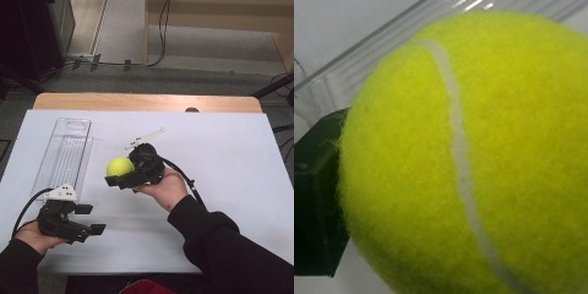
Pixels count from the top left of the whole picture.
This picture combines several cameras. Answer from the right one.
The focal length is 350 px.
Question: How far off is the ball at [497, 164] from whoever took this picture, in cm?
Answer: 5.6 centimetres

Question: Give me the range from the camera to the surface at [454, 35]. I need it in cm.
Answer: 6.6 centimetres

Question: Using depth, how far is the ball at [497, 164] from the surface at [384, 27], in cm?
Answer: 24.8 centimetres

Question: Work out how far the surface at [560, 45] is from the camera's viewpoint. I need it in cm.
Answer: 6.4 centimetres

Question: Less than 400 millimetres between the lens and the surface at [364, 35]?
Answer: yes

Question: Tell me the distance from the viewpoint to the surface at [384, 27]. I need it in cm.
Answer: 27.7 centimetres

